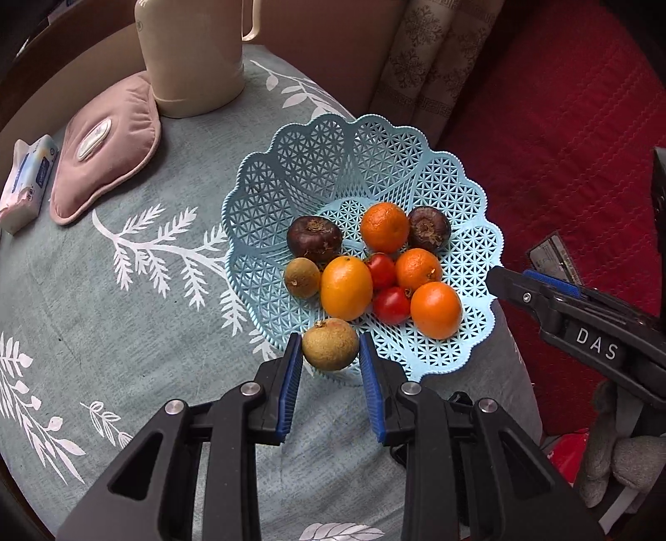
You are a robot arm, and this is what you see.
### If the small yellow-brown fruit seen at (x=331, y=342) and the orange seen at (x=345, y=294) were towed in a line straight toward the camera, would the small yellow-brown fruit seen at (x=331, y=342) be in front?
yes

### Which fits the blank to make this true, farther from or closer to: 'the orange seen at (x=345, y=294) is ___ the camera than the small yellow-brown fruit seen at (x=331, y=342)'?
farther from

